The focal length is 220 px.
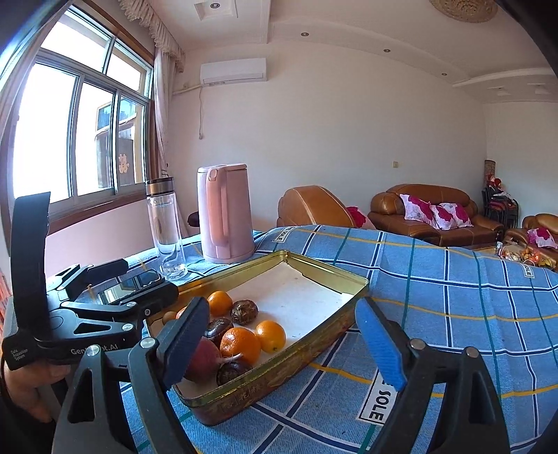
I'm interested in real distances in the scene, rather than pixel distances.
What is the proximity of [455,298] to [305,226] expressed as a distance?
0.387 metres

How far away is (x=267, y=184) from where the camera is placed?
248.8 centimetres

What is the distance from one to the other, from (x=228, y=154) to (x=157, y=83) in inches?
48.26

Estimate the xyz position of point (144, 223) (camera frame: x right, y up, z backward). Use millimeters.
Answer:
(-1177, 148, -1572)

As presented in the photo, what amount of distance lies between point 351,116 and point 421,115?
48.52 inches

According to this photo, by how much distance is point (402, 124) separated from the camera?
2.326 m

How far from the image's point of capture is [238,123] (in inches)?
87.45

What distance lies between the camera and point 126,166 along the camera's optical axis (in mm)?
1591

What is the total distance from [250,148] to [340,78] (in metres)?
1.521

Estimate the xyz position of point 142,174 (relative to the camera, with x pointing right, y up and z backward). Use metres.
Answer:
(-1.455, 0.692, -1.827)

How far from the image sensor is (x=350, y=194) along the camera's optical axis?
8.488ft

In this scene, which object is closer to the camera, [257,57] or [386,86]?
[257,57]

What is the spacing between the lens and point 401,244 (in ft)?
1.313

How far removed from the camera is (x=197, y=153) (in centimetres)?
228.5

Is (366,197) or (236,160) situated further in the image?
(366,197)

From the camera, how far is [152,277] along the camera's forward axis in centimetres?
40.8
